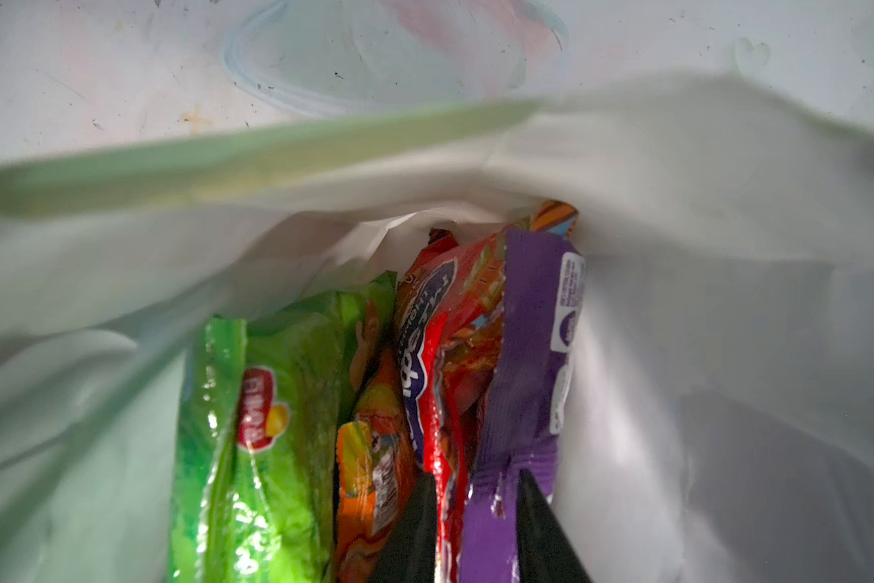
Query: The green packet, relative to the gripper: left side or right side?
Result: left
